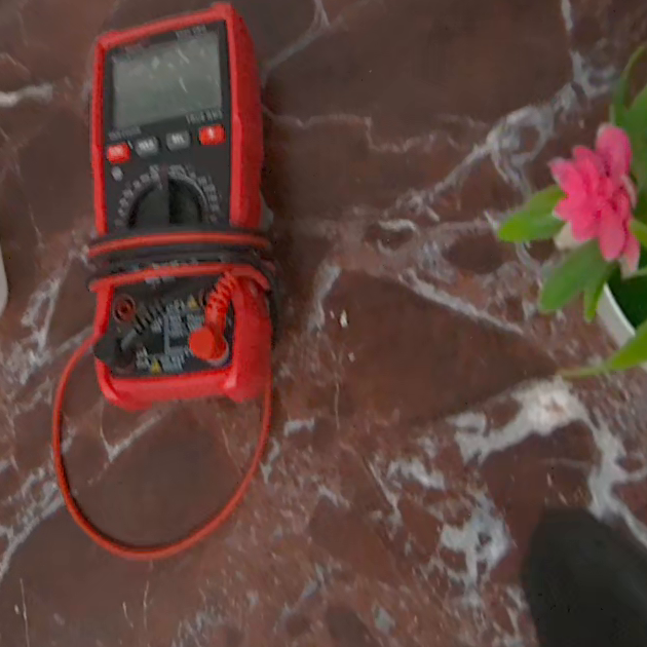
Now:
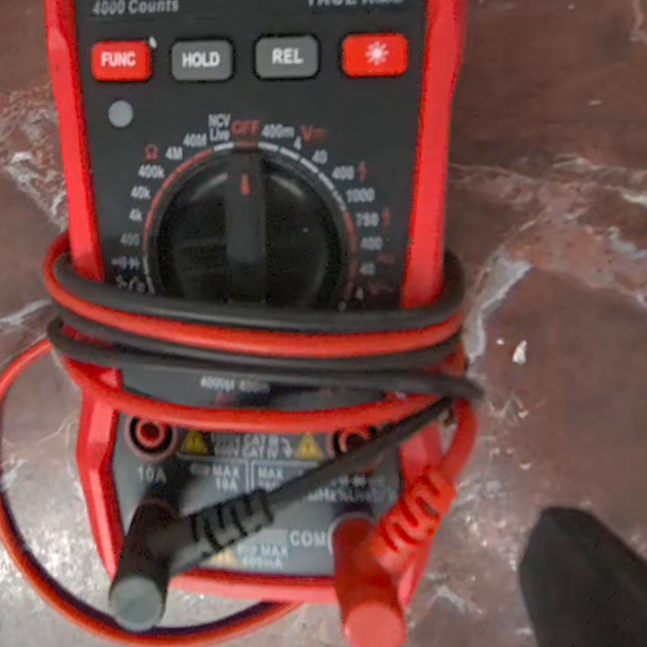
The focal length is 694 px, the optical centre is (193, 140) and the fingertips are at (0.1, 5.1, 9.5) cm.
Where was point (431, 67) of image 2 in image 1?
[233, 136]
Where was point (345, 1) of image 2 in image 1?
[201, 119]
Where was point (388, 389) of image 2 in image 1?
[219, 257]
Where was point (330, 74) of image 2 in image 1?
[194, 144]
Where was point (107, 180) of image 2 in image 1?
[110, 199]
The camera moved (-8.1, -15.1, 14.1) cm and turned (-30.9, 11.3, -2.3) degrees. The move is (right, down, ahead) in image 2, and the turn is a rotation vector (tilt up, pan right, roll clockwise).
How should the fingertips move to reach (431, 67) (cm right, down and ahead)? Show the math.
Match in image 1: (233, 136)
Lens distortion: small
Corrected for the turn = (233, 136) rotated by (30.9, -11.3, 2.3) degrees = (96, -285)
Disparity in y = -285 - 67 = -352 px
Pixels from centre = -285 - 140 = -425 px
Depth = (focal length * move down - pixels from centre * move ahead) / disparity = (694 * (-15.1) - (-425) * 14.1) / (-352) = (-10479.4 - (-5992.5)) / (-352) = -4486.9 / (-352) = 12.7 cm
Right of the camera = (x - centre x) * depth / focal length = (431 - 193) * 12.7 / 694 = 4.4 cm
Down from the camera = (y - centre y) * depth / focal length = (67 - 140) * 12.7 / 694 = -1.3 cm
Offset = (right, down, depth) - fingertips = (4.4, -1.3, 12.7) - (0.1, 5.1, 9.5) = (4.3, -6.4, 3.2) cm
If I closed now, would that point be between the fingertips? no
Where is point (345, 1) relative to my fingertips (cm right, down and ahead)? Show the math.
Match in image 1: (201, 119)
Lens distortion: small
Corrected for the turn = (201, 119) rotated by (30.9, -11.3, 2.3) degrees = (57, -313)
Disparity in y = -313 - 1 = -314 px
Pixels from centre = -313 - 140 = -453 px
Depth = (focal length * move down - pixels from centre * move ahead) / disparity = (694 * (-15.1) - (-453) * 14.1) / (-314) = (-10479.4 - (-6387.3)) / (-314) = -4092.1 / (-314) = 13.0 cm
Right of the camera = (x - centre x) * depth / focal length = (345 - 193) * 13.0 / 694 = 2.8 cm
Down from the camera = (y - centre y) * depth / focal length = (1 - 140) * 13.0 / 694 = -2.6 cm
Offset = (right, down, depth) - fingertips = (2.8, -2.6, 13.0) - (0.1, 5.1, 9.5) = (2.7, -7.7, 3.5) cm
If I closed now, would that point be between the fingertips? no
